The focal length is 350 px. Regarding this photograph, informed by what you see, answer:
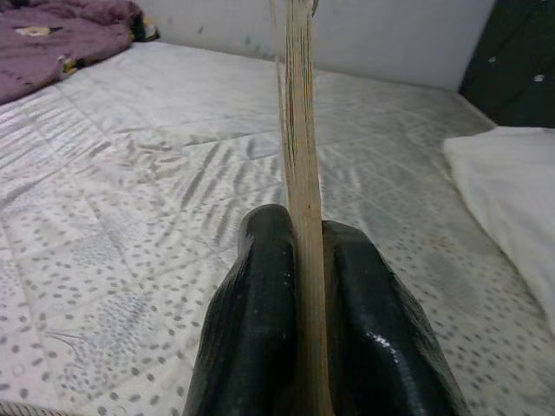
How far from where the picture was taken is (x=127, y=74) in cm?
100.4

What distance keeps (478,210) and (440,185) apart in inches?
4.64

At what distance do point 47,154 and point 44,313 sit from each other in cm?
34.8

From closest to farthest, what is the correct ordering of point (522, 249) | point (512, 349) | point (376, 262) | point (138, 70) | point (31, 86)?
point (376, 262), point (512, 349), point (522, 249), point (31, 86), point (138, 70)

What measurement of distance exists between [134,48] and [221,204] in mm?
988

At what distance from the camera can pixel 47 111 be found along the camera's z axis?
0.727 metres

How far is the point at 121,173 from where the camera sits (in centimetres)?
57.6

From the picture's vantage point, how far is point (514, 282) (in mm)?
494

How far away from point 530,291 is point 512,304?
52mm

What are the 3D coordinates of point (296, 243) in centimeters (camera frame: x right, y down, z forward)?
(0.4, 0.9, 8.1)

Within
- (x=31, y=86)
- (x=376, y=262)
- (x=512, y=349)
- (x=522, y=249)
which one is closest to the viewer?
(x=376, y=262)

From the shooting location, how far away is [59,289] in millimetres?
375

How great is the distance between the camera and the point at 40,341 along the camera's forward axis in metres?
0.326

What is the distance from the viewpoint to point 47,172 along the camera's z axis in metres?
0.549

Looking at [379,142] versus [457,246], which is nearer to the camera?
[457,246]

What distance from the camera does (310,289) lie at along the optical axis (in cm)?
7.6

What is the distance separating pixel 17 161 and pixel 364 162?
24.69 inches

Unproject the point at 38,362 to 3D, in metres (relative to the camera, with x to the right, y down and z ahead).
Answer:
(-0.212, 0.138, 0.310)

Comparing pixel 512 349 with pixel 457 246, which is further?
pixel 457 246

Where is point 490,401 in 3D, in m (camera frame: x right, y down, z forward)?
(0.204, 0.190, 0.339)

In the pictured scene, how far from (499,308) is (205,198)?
1.422 ft

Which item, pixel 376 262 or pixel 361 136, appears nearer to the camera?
pixel 376 262

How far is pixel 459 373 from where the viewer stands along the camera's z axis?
359mm
